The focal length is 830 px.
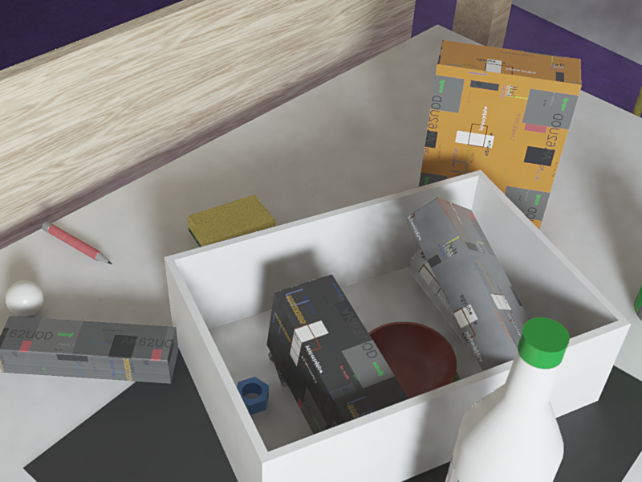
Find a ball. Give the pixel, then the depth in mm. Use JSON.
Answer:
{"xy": [24, 298], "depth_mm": 902}

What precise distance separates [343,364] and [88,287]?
0.361 metres

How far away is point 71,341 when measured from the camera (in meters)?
0.854

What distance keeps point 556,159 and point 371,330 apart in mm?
310

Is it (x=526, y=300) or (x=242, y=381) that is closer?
(x=242, y=381)

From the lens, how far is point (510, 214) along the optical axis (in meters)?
0.915

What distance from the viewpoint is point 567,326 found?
87.3cm

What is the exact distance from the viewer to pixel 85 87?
1.058 metres

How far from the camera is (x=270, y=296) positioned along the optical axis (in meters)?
0.930

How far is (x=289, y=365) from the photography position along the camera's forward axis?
823 mm

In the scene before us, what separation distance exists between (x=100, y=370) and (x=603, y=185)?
71.6 centimetres

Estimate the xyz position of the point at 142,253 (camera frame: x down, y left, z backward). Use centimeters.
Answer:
(1.5, 21.8, -101.1)

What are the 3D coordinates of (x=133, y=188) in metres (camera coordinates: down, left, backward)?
(-0.070, 0.250, -1.103)

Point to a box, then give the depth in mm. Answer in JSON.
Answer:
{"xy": [328, 356], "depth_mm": 765}

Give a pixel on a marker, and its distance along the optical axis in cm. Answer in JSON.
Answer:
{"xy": [75, 243], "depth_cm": 100.4}

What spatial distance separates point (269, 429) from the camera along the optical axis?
826mm

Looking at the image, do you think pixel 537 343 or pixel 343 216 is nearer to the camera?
pixel 537 343

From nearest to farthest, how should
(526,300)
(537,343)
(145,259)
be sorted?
1. (537,343)
2. (526,300)
3. (145,259)

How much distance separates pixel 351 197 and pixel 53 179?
395mm

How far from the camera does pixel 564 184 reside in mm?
1148
